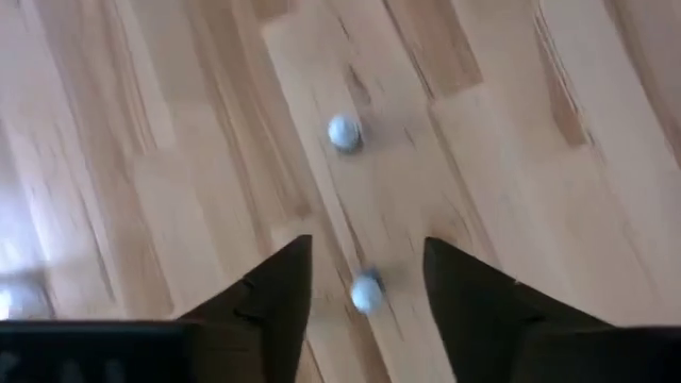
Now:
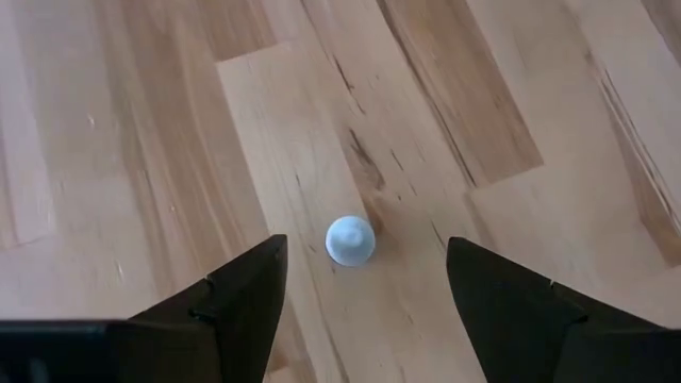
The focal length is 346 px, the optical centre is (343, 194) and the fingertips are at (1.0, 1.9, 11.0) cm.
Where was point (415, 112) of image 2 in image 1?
[393, 51]
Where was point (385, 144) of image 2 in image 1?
[373, 74]
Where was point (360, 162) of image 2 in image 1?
[356, 87]
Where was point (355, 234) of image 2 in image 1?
[353, 134]
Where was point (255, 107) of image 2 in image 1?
[288, 57]
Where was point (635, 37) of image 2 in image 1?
out of view
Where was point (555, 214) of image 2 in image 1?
[490, 116]
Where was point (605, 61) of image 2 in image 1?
out of view
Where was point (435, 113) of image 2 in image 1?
[408, 50]
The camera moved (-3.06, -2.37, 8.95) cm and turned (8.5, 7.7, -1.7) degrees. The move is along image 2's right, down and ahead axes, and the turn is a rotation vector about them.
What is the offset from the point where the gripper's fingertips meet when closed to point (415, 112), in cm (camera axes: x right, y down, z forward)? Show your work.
Match in image 1: (393, 51)
Lens distortion: small
Without the rotation = (393, 51) rotated by (-8.5, -7.7, 1.7) degrees = (348, 110)
Disparity in x = 348 - 415 = -67 px
Pixels from centre = 348 - 343 = 5 px
Depth = (focal length * move right - pixels from centre * move ahead) / disparity = (346 * (-3.06) - 5 * 8.95) / (-67) = (-1058.76 - 44.75) / (-67) = -1103.51 / (-67) = 16.5 cm
Right of the camera = (x - centre x) * depth / focal length = (415 - 343) * 16.5 / 346 = 3.4 cm
Down from the camera = (y - centre y) * depth / focal length = (112 - 194) * 16.5 / 346 = -3.9 cm
Offset = (right, down, depth) - fingertips = (3.4, -3.9, 16.5) - (1.0, 1.9, 11.0) = (2.4, -5.8, 5.5) cm
Would closing now pinch that exact spot? no
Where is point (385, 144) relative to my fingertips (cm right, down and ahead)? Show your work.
Match in image 1: (373, 74)
Lens distortion: small
Without the rotation = (373, 74) rotated by (-8.5, -7.7, 1.7) degrees = (329, 130)
Disparity in x = 329 - 385 = -56 px
Pixels from centre = 329 - 343 = -14 px
Depth = (focal length * move right - pixels from centre * move ahead) / disparity = (346 * (-3.06) - (-14) * 8.95) / (-56) = (-1058.76 - (-125.3)) / (-56) = -933.46 / (-56) = 16.7 cm
Right of the camera = (x - centre x) * depth / focal length = (385 - 343) * 16.7 / 346 = 2.0 cm
Down from the camera = (y - centre y) * depth / focal length = (144 - 194) * 16.7 / 346 = -2.4 cm
Offset = (right, down, depth) - fingertips = (2.0, -2.4, 16.7) - (1.0, 1.9, 11.0) = (1.0, -4.3, 5.7) cm
Would closing now pinch that exact spot? no
